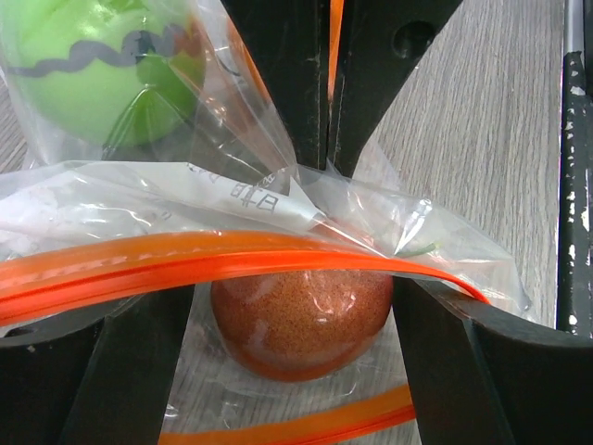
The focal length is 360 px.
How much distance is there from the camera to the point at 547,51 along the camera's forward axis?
0.810ft

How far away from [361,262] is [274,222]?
0.076 feet

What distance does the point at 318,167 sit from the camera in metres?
0.113

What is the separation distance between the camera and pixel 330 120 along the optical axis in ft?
0.323

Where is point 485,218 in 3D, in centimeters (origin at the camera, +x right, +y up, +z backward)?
(9.8, 0.3, -18.7)

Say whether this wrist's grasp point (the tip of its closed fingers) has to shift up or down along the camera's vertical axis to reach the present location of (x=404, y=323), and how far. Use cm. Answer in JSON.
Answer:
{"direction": "down", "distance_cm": 1.9}

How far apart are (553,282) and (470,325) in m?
0.124

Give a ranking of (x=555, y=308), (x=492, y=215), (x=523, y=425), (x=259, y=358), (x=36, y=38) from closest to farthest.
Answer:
(x=523, y=425) < (x=259, y=358) < (x=36, y=38) < (x=555, y=308) < (x=492, y=215)

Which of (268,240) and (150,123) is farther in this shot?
(150,123)

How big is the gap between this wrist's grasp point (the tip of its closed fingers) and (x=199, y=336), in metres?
0.050

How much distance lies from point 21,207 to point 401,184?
16.4 cm

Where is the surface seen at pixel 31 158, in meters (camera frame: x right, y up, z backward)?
(-0.138, 0.034, -0.186)

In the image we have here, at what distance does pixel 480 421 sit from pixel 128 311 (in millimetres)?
86

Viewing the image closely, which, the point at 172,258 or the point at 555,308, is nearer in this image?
the point at 172,258

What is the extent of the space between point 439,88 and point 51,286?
23.2 cm

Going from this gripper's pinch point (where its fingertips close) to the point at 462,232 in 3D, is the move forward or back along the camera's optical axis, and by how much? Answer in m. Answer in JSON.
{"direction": "forward", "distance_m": 0.030}

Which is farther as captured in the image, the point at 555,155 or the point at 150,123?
the point at 555,155

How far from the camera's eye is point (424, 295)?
110 mm

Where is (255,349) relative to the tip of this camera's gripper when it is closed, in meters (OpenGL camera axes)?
(-0.010, -0.022, 0.039)

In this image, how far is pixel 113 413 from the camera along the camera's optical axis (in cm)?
8.4

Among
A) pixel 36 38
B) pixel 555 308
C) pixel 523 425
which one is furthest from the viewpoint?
pixel 555 308

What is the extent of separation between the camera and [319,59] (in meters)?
0.079

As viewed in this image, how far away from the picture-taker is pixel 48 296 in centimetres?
6.3

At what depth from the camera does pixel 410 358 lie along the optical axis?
0.401 feet

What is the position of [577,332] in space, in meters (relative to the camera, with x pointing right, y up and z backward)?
(0.128, -0.049, -0.163)

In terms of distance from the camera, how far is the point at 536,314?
0.543 ft

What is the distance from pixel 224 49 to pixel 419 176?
12.6 cm
